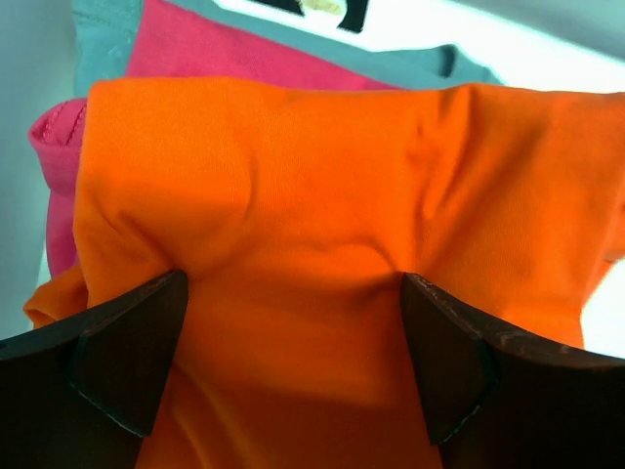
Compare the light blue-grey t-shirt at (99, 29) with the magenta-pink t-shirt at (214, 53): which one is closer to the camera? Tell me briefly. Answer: The magenta-pink t-shirt, I think.
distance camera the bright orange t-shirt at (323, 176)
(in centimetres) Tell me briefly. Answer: 14.0 cm from the camera.
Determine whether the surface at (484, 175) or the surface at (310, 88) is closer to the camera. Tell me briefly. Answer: Going with the surface at (484, 175).
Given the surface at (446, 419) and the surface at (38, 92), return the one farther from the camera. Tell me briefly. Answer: The surface at (38, 92), it's more distant.
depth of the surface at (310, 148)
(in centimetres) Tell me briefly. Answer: I'd estimate 14.0 cm.
